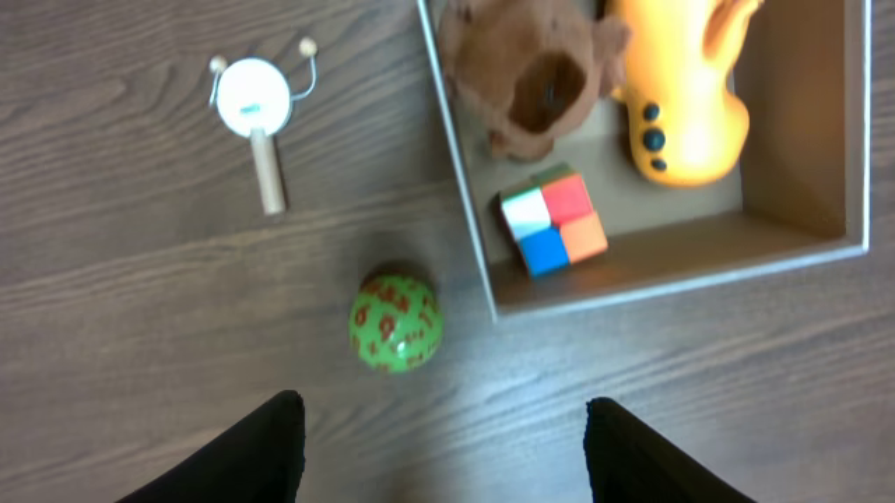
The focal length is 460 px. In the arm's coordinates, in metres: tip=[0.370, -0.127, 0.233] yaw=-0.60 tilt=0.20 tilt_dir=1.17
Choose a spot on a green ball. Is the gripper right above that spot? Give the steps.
Green ball: pixel (396, 322)
Spot straight below the gripper: (462, 216)
Gap right in the picture ≈ -0.039 m
Gap up in the picture ≈ -0.057 m
Picture right, in the arm's axes = (cos(yaw), sin(yaw)) = (cos(-0.60), sin(-0.60)) = (0.825, -0.565)
Picture up, in the arm's axes = (-sin(yaw), cos(yaw)) = (0.565, 0.825)
Move = gap right * picture right + gap up * picture up = -0.039 * (0.825, -0.565) + (-0.057) * (0.565, 0.825) = (-0.064, -0.025) m
Target = tip + move = (0.370, -0.127) + (-0.064, -0.025) = (0.306, -0.152) m
Length of the move = sqrt((-0.064)^2 + (-0.025)^2) = 0.069 m
Lined up (within 0.02 m)? 0.069 >= 0.02, so no
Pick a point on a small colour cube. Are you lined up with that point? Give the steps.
Small colour cube: pixel (551, 217)
Spot straight below the gripper: (462, 216)
Gap right in the picture ≈ 0.055 m
Gap up in the picture ≈ 0.011 m
Picture right, in the arm's axes = (cos(yaw), sin(yaw)) = (cos(-0.60), sin(-0.60)) = (0.825, -0.565)
Picture up, in the arm's axes = (-sin(yaw), cos(yaw)) = (0.565, 0.825)
Move = gap right * picture right + gap up * picture up = 0.055 * (0.825, -0.565) + 0.011 * (0.565, 0.825) = (0.052, -0.022) m
Target = tip + move = (0.370, -0.127) + (0.052, -0.022) = (0.422, -0.149) m
Length of the move = sqrt(0.052^2 + (-0.022)^2) = 0.056 m
Lined up (within 0.02 m)? 0.056 >= 0.02, so no
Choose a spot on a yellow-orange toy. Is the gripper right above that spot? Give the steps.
Yellow-orange toy: pixel (688, 113)
Spot straight below the gripper: (462, 216)
Gap right in the picture ≈ 0.120 m
Gap up in the picture ≈ 0.070 m
Picture right, in the arm's axes = (cos(yaw), sin(yaw)) = (cos(-0.60), sin(-0.60)) = (0.825, -0.565)
Picture up, in the arm's axes = (-sin(yaw), cos(yaw)) = (0.565, 0.825)
Move = gap right * picture right + gap up * picture up = 0.120 * (0.825, -0.565) + 0.070 * (0.565, 0.825) = (0.139, -0.010) m
Target = tip + move = (0.370, -0.127) + (0.139, -0.010) = (0.509, -0.137) m
Length of the move = sqrt(0.139^2 + (-0.010)^2) = 0.139 m
Lined up (within 0.02 m)? 0.139 >= 0.02, so no
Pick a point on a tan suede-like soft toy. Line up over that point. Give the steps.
Tan suede-like soft toy: pixel (533, 62)
Spot straight below the gripper: (462, 216)
Gap right in the picture ≈ 0.031 m
Gap up in the picture ≈ 0.088 m
Picture right, in the arm's axes = (cos(yaw), sin(yaw)) = (cos(-0.60), sin(-0.60)) = (0.825, -0.565)
Picture up, in the arm's axes = (-sin(yaw), cos(yaw)) = (0.565, 0.825)
Move = gap right * picture right + gap up * picture up = 0.031 * (0.825, -0.565) + 0.088 * (0.565, 0.825) = (0.075, 0.055) m
Target = tip + move = (0.370, -0.127) + (0.075, 0.055) = (0.445, -0.072) m
Length of the move = sqrt(0.075^2 + 0.055^2) = 0.093 m
Lined up to begin with (within 0.02 m)? 0.093 >= 0.02, so no
